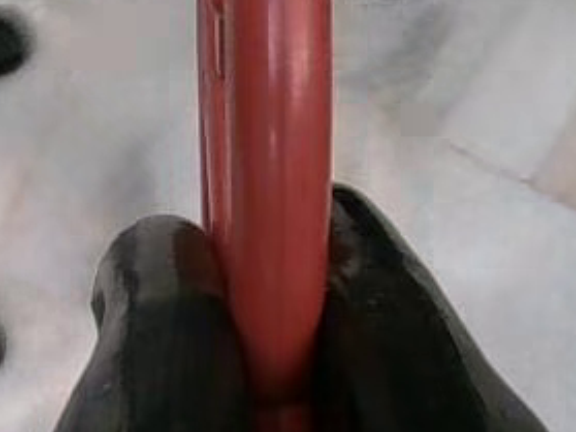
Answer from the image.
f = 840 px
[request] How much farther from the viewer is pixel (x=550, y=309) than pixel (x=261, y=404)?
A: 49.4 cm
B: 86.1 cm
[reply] B
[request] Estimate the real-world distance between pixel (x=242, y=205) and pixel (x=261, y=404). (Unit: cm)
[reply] 1.7 cm
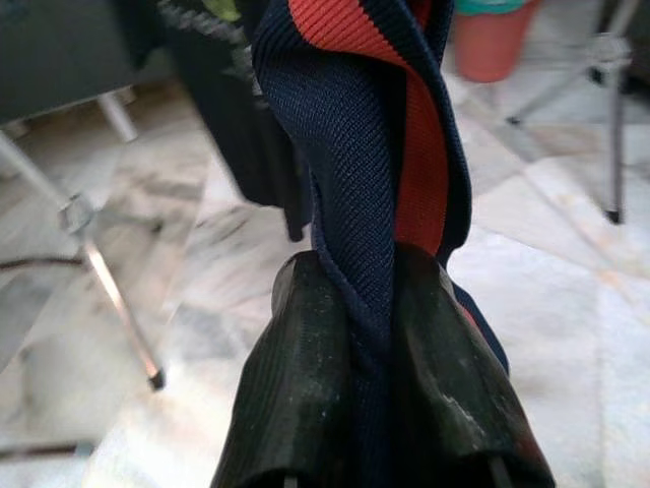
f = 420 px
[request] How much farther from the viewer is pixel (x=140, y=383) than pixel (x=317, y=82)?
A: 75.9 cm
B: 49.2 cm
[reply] A
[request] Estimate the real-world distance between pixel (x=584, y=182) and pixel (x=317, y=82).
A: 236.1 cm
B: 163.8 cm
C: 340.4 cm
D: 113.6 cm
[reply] D
